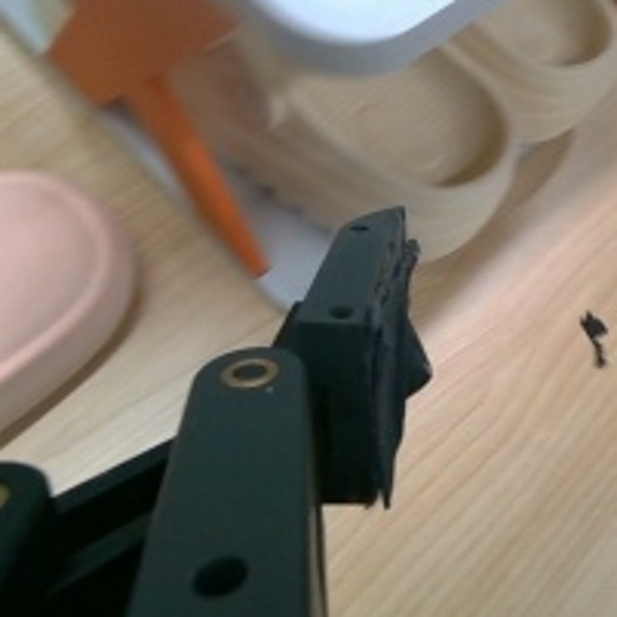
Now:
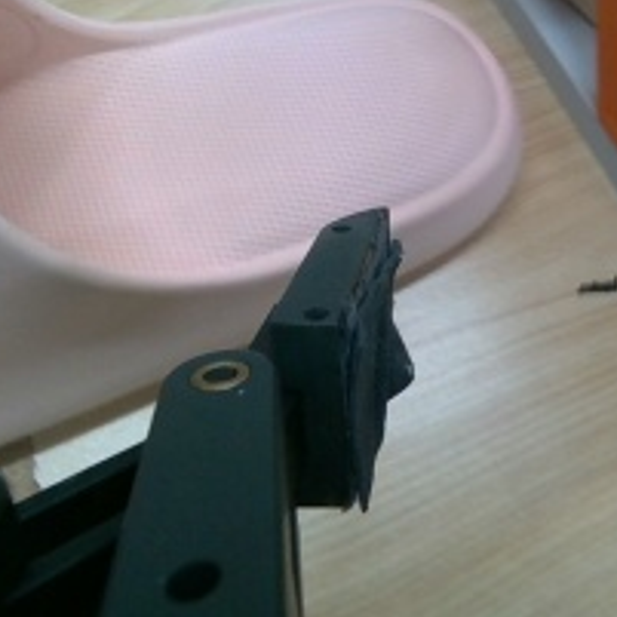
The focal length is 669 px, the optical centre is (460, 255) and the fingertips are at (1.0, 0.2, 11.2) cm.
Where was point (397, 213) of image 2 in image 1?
[35, 343]
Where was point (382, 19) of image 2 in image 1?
out of view
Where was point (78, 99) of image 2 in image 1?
out of view
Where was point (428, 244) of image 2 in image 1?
[70, 358]
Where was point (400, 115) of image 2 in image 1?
[14, 273]
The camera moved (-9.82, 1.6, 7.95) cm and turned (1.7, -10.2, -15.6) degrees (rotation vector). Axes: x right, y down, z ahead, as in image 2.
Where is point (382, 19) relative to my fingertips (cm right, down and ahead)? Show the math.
Match in image 1: out of view, so can't triangulate
Estimated depth ≈ 19.8 cm
Right of the camera = (x − centre x) × depth ÷ focal length = (382 − 460) × 19.8 ÷ 669 = -2.3 cm
Down from the camera = (y − centre y) × depth ÷ focal length = (19 − 255) × 19.8 ÷ 669 = -7.0 cm
Offset = (right, down, depth) − fingertips = (-2.3, -7.0, 19.8) − (1.0, 0.2, 11.2) = (-3.3, -7.2, 8.6) cm
Between the fingers? no
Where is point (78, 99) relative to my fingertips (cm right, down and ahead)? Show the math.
Match in image 1: out of view, so can't triangulate
Estimated depth ≈ 17.4 cm
Right of the camera ≈ -10.1 cm
Down from the camera ≈ -4.1 cm
Offset = (right, down, depth) − fingertips = (-10.1, -4.1, 17.4) − (1.0, 0.2, 11.2) = (-11.1, -4.3, 6.2) cm
Between the fingers? no
